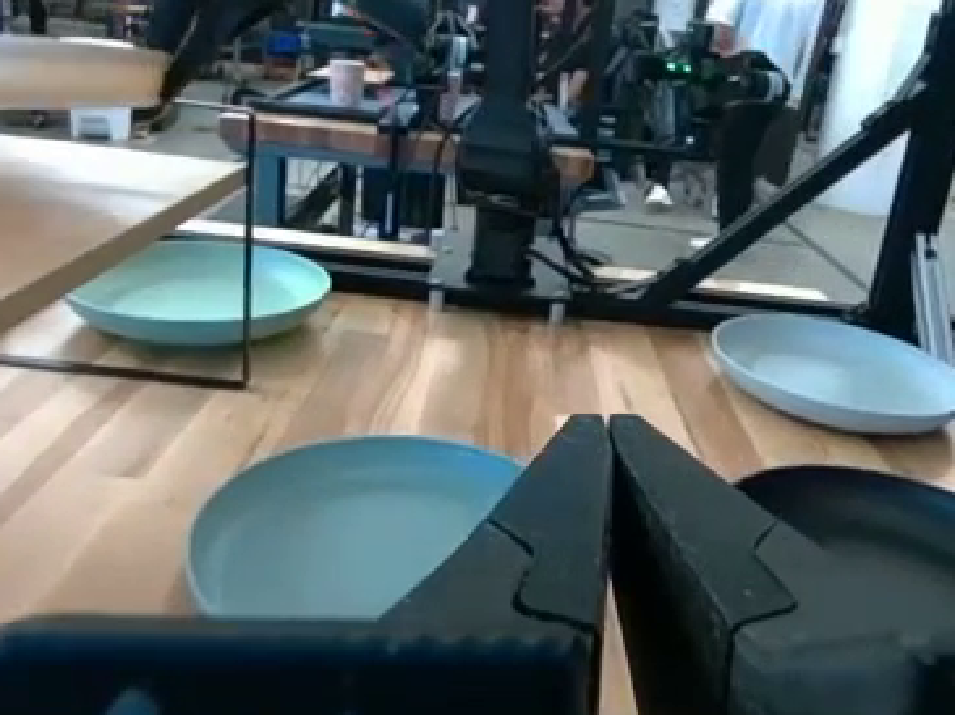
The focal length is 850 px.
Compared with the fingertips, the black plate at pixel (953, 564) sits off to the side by 8.2 inches to the right.
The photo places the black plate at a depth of 17.5 inches.
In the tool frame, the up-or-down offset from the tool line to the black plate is 8.8 inches down.
